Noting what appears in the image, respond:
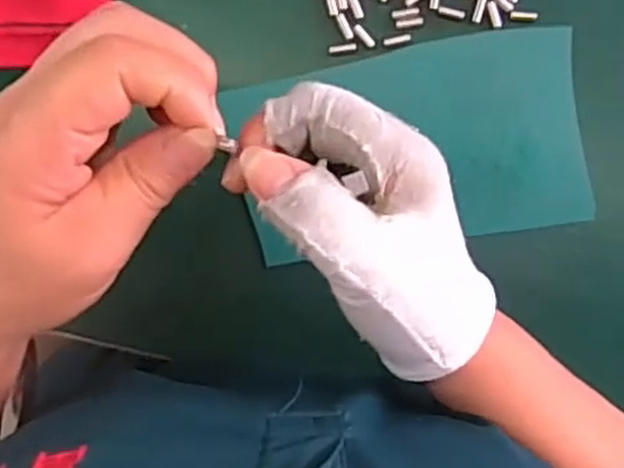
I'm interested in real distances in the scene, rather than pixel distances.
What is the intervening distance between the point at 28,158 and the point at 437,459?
0.166m

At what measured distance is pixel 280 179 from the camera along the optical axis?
0.264m

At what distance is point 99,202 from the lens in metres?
0.268

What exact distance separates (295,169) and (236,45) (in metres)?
0.153

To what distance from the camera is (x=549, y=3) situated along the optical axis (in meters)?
0.386

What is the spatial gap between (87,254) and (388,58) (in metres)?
0.191

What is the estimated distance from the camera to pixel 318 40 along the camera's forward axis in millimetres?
392

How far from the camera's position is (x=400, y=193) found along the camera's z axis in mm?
272

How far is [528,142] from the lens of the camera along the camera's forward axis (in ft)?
1.265

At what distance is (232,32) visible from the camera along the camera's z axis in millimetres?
396

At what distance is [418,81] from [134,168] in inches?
6.87

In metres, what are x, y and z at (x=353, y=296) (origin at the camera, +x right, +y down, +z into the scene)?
(0.016, 0.022, 0.270)

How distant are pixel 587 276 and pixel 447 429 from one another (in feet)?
0.483

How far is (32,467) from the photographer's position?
9.91 inches

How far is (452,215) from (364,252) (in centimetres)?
4.9

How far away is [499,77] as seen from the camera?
1.264 feet

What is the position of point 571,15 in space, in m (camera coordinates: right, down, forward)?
(0.134, -0.112, 0.386)

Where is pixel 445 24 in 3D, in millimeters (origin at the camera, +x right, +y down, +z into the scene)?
(69, -106, 388)
